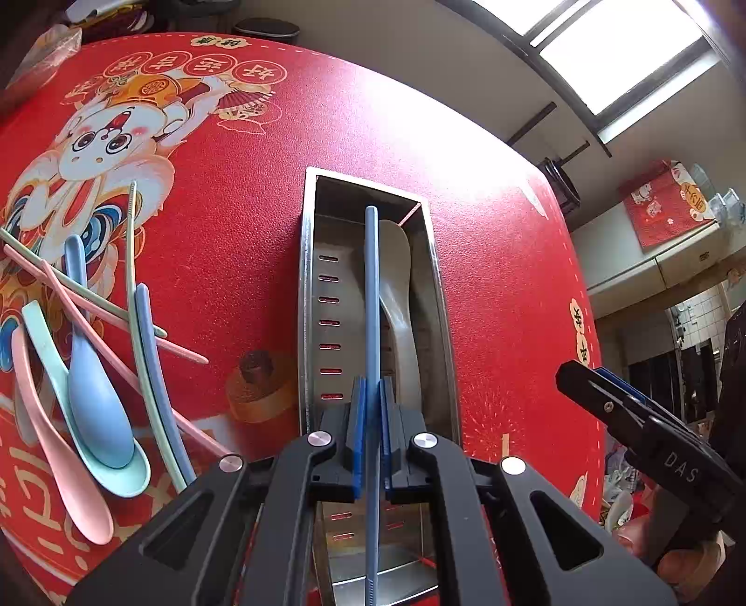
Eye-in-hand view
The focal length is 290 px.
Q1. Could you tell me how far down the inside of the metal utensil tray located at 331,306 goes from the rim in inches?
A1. 1.6

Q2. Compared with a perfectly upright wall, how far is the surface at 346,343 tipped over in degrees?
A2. 89

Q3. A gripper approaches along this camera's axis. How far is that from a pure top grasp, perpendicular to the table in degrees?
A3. 34

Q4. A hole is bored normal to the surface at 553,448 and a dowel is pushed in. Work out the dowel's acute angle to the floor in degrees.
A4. 90

